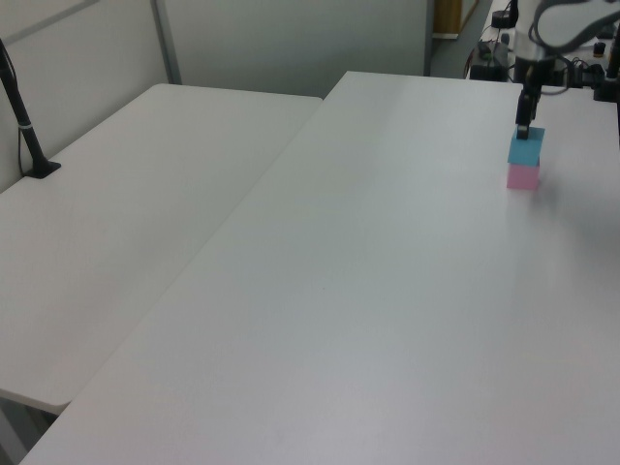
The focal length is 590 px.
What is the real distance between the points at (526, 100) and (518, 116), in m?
0.036
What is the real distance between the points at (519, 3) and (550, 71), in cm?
14.8
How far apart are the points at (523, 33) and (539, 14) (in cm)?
11.9
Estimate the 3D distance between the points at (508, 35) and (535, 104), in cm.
14.7
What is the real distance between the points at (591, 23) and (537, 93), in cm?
25.1
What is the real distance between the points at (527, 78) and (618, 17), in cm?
25.0
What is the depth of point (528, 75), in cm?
115.8
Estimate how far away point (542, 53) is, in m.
1.118
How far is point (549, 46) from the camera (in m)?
1.004
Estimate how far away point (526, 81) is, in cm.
116.8
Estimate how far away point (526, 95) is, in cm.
116.8
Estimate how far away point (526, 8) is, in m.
1.085
